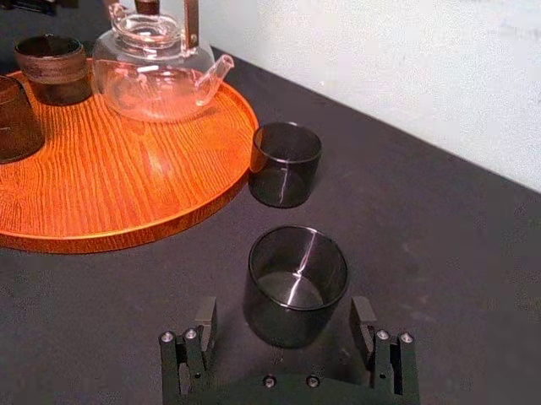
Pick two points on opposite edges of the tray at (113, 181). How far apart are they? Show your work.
Physical size: about 22.3 cm
Edge pixels: (19, 161), (244, 174)
Size in the image = sqrt((244 - 19)^2 + (174 - 161)^2) = 225 px
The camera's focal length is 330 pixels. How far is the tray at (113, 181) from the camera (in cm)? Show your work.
Depth = focal length * physical size / size in the image = 330 * 22.3 / 225 = 32.7 cm
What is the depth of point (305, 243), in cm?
24.6
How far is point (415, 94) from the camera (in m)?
0.43
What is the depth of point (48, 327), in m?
0.22
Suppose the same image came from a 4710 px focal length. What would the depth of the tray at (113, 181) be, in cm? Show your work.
Depth = focal length * physical size / size in the image = 4710 * 22.3 / 225 = 466.8 cm
